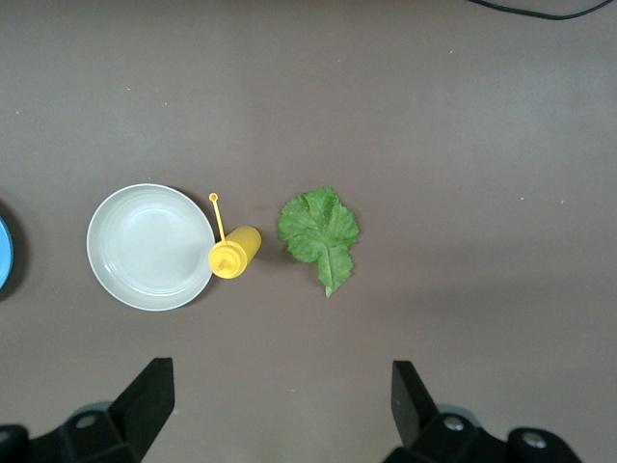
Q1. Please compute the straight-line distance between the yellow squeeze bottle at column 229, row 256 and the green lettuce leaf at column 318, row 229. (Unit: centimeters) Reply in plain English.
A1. Between the yellow squeeze bottle at column 229, row 256 and the green lettuce leaf at column 318, row 229, the distance is 17.2 cm.

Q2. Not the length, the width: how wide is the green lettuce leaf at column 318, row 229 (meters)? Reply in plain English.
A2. Measured across, the green lettuce leaf at column 318, row 229 comes to 0.141 m.

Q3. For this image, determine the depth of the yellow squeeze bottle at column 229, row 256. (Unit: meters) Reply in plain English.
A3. The yellow squeeze bottle at column 229, row 256 sits 0.438 m from the camera.

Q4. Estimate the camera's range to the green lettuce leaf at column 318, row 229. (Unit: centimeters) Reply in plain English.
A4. Seen from the camera, the green lettuce leaf at column 318, row 229 lies at a depth of 56.8 cm.

